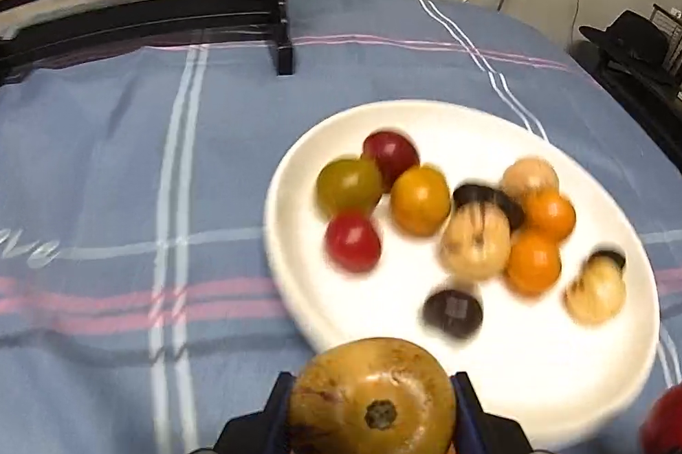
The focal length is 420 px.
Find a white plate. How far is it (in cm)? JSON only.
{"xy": [548, 372], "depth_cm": 22.2}
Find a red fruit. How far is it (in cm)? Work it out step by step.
Pixel: (354, 245)
Endpoints: (353, 211), (353, 272)
Size in pixels = 272 - 211 = 61 px
Real size ≈ 3.2 cm
Distance from the camera = focal length · real size / size in pixels = 420 · 3.2 / 61 = 22.0 cm
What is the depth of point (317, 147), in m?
0.260
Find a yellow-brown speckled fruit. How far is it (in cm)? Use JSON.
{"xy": [372, 406], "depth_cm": 9.9}
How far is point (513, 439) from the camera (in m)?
0.087
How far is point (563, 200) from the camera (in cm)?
25.8
